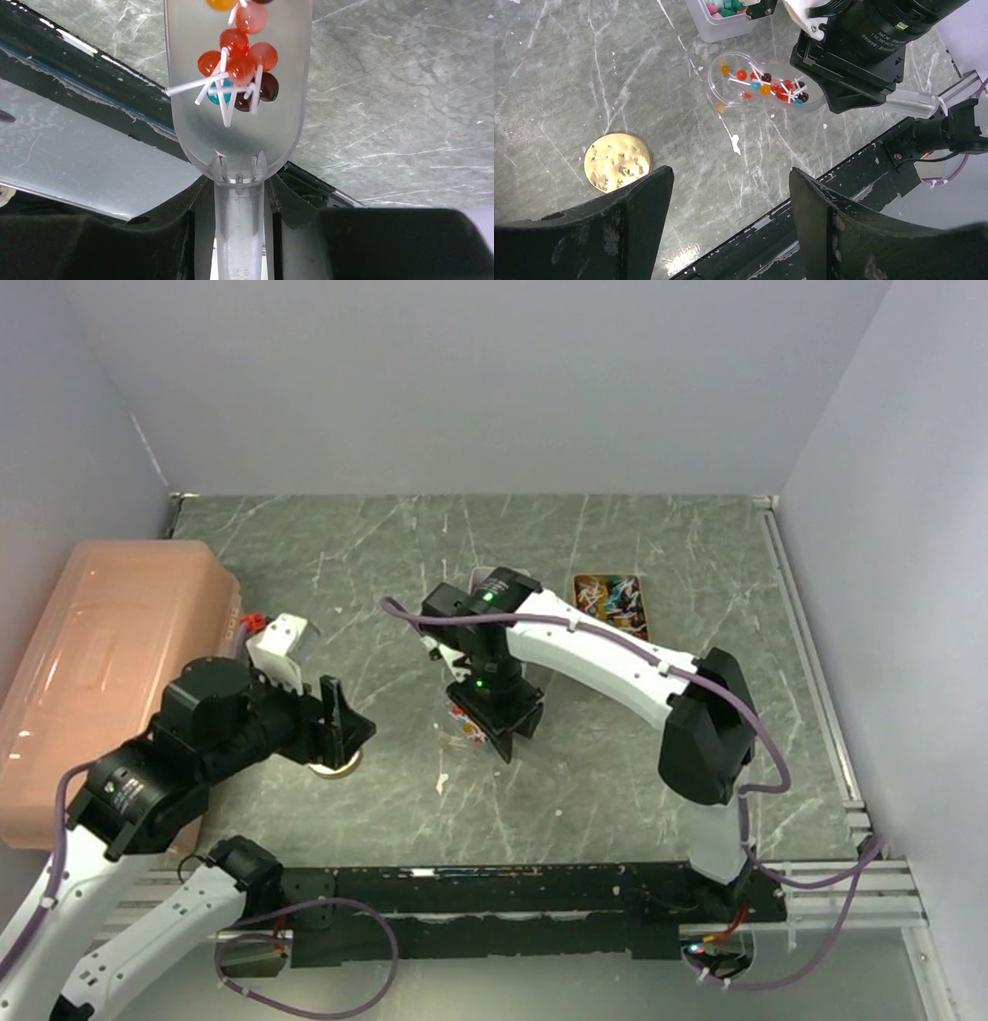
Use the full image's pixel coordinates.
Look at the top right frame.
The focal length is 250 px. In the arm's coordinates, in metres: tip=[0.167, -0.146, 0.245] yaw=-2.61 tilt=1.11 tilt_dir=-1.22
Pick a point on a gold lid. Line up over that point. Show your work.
Gold lid: at (618, 161)
Where the gripper would land: (682, 182)
Gap right in the image ≈ -0.088 m
Gap up in the image ≈ 0.025 m
Image right, in the arm's axes = (cos(yaw), sin(yaw)) = (cos(-2.61), sin(-2.61)) = (-0.862, -0.507)
Image up, in the arm's axes = (-sin(yaw), cos(yaw)) = (0.507, -0.862)
Move = gap right * image right + gap up * image up = -0.088 * (-0.862, -0.507) + 0.025 * (0.507, -0.862) = (0.089, 0.023) m
Goal = tip + move = (0.167, -0.146) + (0.089, 0.023) = (0.256, -0.123) m
Distance to move = sqrt(0.089^2 + 0.023^2) = 0.092 m
Already lined up (within 0.02 m)? 0.092 >= 0.02, so no
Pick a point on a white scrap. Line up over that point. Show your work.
White scrap: at (734, 143)
Where the gripper would land: (682, 182)
Gap right in the image ≈ 0.077 m
Gap up in the image ≈ 0.064 m
Image right, in the arm's axes = (cos(yaw), sin(yaw)) = (cos(-2.61), sin(-2.61)) = (-0.862, -0.507)
Image up, in the arm's axes = (-sin(yaw), cos(yaw)) = (0.507, -0.862)
Move = gap right * image right + gap up * image up = 0.077 * (-0.862, -0.507) + 0.064 * (0.507, -0.862) = (-0.034, -0.094) m
Goal = tip + move = (0.167, -0.146) + (-0.034, -0.094) = (0.133, -0.240) m
Distance to move = sqrt((-0.034)^2 + (-0.094)^2) = 0.100 m
Already lined up (within 0.02 m)? 0.100 >= 0.02, so no
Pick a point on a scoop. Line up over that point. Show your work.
Scoop: at (811, 96)
Where the gripper would land: (682, 182)
Gap right in the image ≈ 0.137 m
Gap up in the image ≈ 0.104 m
Image right, in the arm's axes = (cos(yaw), sin(yaw)) = (cos(-2.61), sin(-2.61)) = (-0.862, -0.507)
Image up, in the arm's axes = (-sin(yaw), cos(yaw)) = (0.507, -0.862)
Move = gap right * image right + gap up * image up = 0.137 * (-0.862, -0.507) + 0.104 * (0.507, -0.862) = (-0.065, -0.159) m
Goal = tip + move = (0.167, -0.146) + (-0.065, -0.159) = (0.102, -0.305) m
Distance to move = sqrt((-0.065)^2 + (-0.159)^2) = 0.172 m
Already lined up (within 0.02 m)? 0.172 >= 0.02, so no
